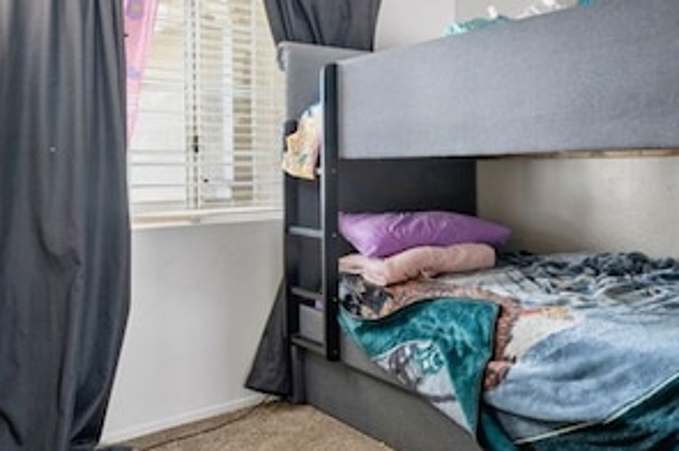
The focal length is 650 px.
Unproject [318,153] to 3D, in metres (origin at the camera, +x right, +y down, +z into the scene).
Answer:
(-0.06, -0.29, 2.66)

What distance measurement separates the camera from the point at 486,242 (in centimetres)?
274

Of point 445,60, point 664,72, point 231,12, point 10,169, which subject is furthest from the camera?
point 231,12

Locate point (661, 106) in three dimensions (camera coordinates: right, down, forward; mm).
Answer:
(697, -255, 1302)

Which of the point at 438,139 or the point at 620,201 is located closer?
the point at 438,139

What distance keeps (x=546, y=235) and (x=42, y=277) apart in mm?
1993

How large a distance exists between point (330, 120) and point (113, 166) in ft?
2.57

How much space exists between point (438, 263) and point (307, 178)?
699 mm

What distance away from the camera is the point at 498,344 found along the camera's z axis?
1.77m

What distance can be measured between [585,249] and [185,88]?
1.82m

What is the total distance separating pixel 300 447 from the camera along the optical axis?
2474 mm

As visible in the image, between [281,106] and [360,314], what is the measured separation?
111cm

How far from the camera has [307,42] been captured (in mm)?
2969

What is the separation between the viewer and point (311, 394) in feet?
9.48

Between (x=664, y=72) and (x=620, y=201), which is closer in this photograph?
(x=664, y=72)

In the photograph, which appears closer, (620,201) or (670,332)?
(670,332)

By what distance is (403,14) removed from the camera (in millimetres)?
3299

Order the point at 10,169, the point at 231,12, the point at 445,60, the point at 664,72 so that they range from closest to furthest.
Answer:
the point at 664,72 < the point at 445,60 < the point at 10,169 < the point at 231,12

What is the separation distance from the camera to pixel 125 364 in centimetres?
269

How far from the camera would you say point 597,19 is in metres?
1.44

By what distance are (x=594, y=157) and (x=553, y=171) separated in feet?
0.84

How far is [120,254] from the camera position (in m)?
2.52

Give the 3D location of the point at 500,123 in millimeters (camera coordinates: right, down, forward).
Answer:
(451, -283, 1745)
